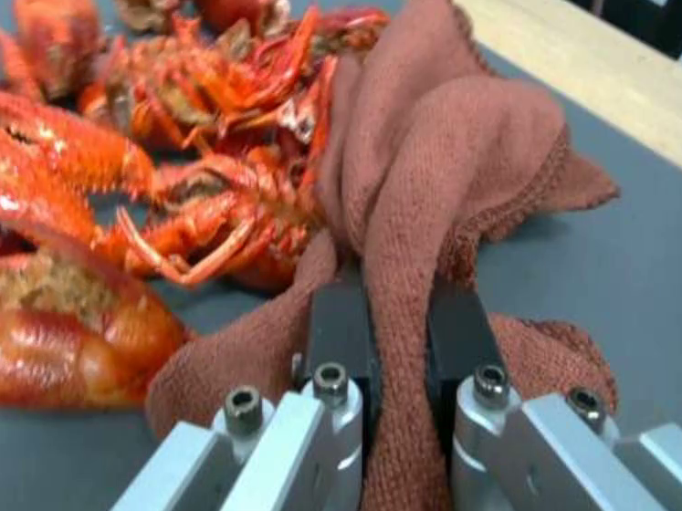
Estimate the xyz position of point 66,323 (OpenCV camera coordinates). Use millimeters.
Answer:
(-70, 13, 114)

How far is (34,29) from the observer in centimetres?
15.5

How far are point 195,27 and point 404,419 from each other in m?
0.19

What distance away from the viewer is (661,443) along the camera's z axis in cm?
7.0

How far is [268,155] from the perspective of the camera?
0.541 feet

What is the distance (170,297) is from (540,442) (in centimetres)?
11.3

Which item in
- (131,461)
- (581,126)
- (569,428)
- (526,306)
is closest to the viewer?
(569,428)

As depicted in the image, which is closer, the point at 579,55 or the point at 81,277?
the point at 81,277

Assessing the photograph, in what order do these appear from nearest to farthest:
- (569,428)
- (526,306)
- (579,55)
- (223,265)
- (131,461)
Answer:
(569,428)
(131,461)
(223,265)
(526,306)
(579,55)

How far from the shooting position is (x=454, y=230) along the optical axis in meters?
0.13

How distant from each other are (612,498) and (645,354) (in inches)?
5.84

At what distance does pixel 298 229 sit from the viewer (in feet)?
0.50

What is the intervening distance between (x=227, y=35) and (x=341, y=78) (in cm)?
7.5

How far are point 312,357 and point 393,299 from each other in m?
0.02

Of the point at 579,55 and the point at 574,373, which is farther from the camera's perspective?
the point at 579,55

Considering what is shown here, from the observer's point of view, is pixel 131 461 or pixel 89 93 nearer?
pixel 131 461

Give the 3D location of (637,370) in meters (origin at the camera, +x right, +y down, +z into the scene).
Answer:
(0.117, 0.034, 0.172)

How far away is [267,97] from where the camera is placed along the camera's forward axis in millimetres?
176

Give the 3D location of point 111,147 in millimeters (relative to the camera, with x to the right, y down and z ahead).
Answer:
(-74, -26, 145)

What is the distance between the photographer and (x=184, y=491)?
0.07 metres

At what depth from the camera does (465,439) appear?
0.08 metres

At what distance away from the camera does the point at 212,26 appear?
0.23m

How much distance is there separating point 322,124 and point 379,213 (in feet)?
0.19
